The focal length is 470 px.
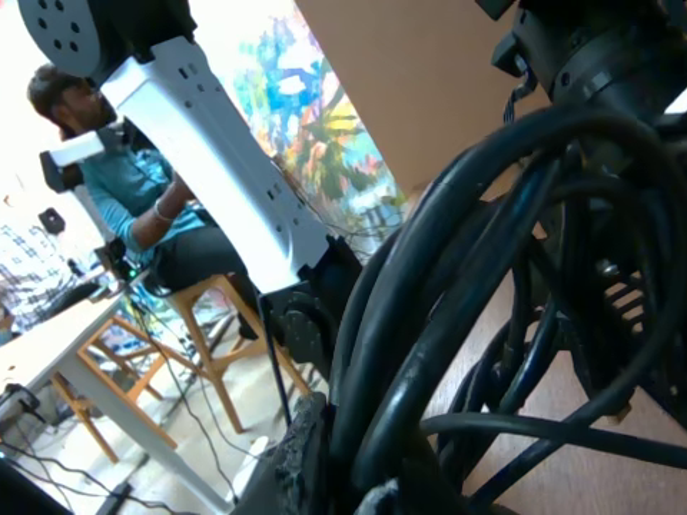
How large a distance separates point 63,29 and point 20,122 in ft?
9.971

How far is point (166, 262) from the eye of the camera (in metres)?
1.660

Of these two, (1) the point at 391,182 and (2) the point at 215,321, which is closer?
(1) the point at 391,182

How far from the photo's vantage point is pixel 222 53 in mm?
2549

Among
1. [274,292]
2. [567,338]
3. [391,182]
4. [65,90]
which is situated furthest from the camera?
[391,182]

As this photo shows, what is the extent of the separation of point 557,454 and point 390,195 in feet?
7.957

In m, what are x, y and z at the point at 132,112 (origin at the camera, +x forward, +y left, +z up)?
(0.330, 0.148, 0.102)

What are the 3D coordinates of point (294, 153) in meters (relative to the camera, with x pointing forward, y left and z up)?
(2.741, 0.287, 0.609)

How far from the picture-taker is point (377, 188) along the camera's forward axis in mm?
2694

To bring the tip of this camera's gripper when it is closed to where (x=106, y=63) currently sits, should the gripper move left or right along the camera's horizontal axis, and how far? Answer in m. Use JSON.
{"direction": "left", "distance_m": 0.155}

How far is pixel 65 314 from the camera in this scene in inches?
70.34

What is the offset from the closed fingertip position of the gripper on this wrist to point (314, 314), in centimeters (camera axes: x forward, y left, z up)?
(27.8, 2.6, -1.1)

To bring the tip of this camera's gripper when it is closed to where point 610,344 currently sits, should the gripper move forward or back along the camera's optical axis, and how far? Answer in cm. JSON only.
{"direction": "forward", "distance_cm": 6.0}

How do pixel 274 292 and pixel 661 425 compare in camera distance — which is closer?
pixel 661 425

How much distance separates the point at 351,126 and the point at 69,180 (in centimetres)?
149.3

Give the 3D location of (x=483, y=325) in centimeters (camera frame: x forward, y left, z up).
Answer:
(47.6, -14.4, -7.0)

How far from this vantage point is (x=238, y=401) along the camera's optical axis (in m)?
2.277

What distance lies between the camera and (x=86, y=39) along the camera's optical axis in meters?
0.291

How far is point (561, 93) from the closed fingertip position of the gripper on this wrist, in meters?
0.182

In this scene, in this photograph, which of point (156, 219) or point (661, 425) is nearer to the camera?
point (661, 425)

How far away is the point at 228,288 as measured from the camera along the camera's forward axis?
1.786 m

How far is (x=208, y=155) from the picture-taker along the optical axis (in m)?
0.334

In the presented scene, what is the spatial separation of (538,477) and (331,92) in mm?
2423

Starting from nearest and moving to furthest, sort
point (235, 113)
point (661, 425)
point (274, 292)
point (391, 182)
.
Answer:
point (661, 425) < point (235, 113) < point (274, 292) < point (391, 182)

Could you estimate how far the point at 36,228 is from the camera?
2.252m

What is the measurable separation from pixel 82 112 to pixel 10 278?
98.7 centimetres

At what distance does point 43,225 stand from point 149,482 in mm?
1340
